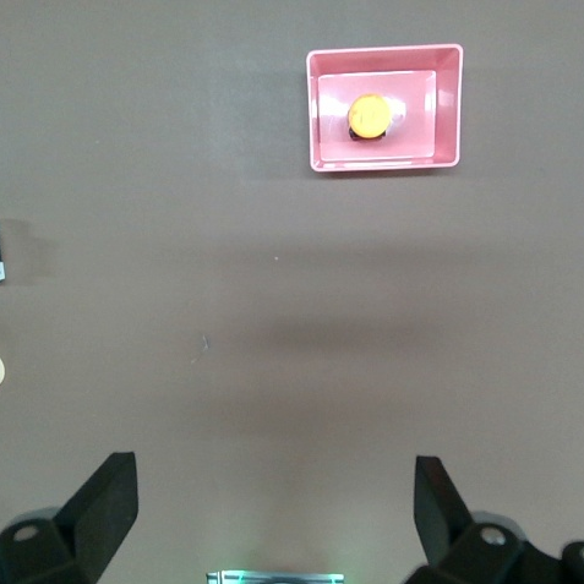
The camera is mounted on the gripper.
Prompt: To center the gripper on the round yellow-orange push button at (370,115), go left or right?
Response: right

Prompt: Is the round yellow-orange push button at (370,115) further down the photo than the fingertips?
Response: no

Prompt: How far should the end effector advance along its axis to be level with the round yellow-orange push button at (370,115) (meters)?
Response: 0.294m

